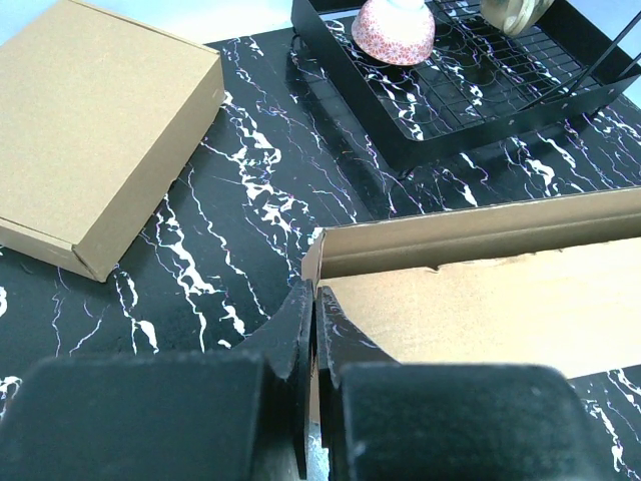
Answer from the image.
The distance from the camera to pixel column 545, row 113 is 48.3 centimeters.
In this image, the depth of pixel column 67, row 273 is roughly 34.1 centimeters.
The real-world distance between pixel column 545, row 113 and pixel column 67, row 273 is approximately 55.5 centimeters.
Along the camera's viewing axis, pixel column 558, row 68 is 61.5 centimeters out.
In camera coordinates, pixel column 478, row 121 has a depth of 52.2 centimeters.
